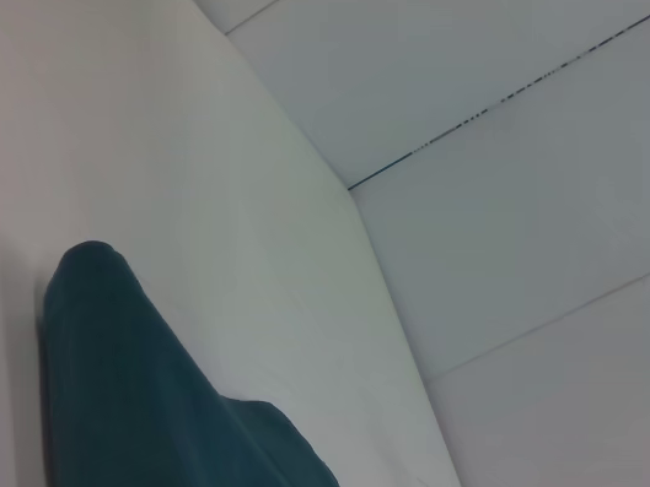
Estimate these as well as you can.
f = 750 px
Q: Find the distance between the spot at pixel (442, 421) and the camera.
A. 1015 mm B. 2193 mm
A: A. 1015 mm
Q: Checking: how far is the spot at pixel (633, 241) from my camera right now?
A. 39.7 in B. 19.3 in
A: A. 39.7 in
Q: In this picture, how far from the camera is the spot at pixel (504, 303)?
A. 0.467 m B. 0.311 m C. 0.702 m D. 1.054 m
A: D. 1.054 m
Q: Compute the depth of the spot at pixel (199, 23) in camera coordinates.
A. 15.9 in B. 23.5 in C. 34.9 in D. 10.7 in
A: C. 34.9 in
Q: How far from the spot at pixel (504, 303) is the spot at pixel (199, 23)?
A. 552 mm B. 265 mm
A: A. 552 mm
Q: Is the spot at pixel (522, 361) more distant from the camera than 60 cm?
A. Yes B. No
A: A. Yes
